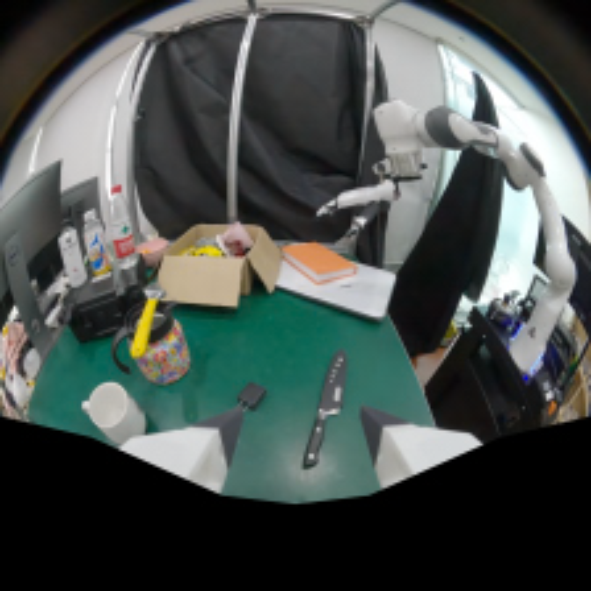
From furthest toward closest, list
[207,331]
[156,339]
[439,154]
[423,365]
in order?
1. [423,365]
2. [439,154]
3. [207,331]
4. [156,339]

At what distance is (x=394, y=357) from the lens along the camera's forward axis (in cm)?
47.5

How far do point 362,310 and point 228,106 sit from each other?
85.2 cm

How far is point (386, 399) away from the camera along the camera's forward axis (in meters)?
0.383

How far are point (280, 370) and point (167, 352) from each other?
217mm

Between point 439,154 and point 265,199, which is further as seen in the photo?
point 439,154

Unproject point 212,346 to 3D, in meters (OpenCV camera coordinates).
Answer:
(-0.180, 0.108, 0.468)

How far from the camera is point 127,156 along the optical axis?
63.9cm

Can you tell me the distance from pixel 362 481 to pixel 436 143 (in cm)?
60.9

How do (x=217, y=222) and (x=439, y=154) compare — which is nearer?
(x=217, y=222)

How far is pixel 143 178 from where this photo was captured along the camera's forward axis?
74.8cm

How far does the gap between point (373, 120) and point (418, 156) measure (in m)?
0.406

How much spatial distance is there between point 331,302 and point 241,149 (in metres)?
0.633

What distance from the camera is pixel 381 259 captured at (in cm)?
87.9

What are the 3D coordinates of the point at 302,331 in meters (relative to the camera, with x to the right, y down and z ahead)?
(0.015, 0.080, 0.535)

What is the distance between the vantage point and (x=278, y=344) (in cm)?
49.4

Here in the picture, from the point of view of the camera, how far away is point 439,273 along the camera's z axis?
1.099 m

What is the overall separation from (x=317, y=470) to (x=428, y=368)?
1.610 m

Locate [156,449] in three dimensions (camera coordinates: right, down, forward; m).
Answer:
(-0.055, 0.061, 0.063)

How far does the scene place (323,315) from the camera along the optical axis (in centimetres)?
58.8

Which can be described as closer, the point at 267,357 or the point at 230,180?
the point at 267,357

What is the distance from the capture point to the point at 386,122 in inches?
13.47

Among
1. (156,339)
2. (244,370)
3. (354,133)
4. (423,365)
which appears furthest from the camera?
(423,365)
